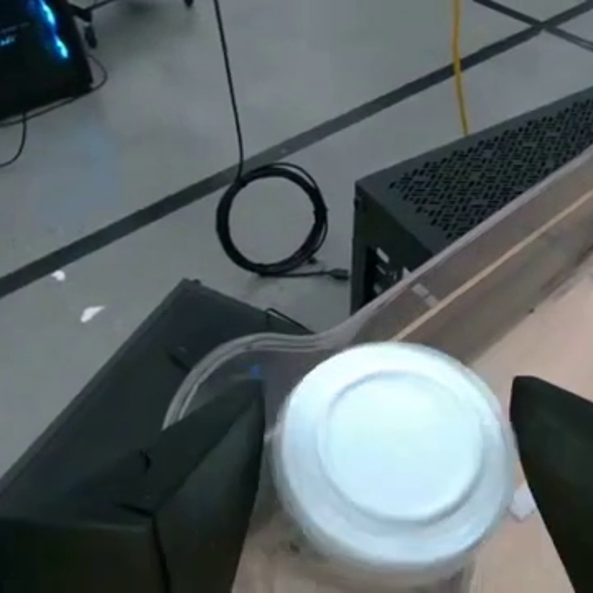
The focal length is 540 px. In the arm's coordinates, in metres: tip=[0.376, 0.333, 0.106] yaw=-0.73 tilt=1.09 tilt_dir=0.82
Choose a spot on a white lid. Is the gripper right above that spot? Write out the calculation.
White lid: at (394, 435)
Going straight down, the gripper lands at: (382, 394)
Gap right in the image ≈ 0.001 m
Gap up in the image ≈ -0.013 m
Image right, in the arm's axes = (cos(yaw), sin(yaw)) = (cos(-0.73), sin(-0.73)) = (0.745, -0.667)
Image up, in the arm's axes = (-sin(yaw), cos(yaw)) = (0.667, 0.745)
Move = gap right × image right + gap up × image up = 0.001 × (0.745, -0.667) + (-0.013) × (0.667, 0.745) = (-0.008, -0.010) m
New position = tip + move = (0.376, 0.333) + (-0.008, -0.010) = (0.368, 0.323) m
Length of the move = √((-0.008)² + (-0.010)²) = 0.013 m
Lined up (within 0.02 m)? 0.013 < 0.02, so yes
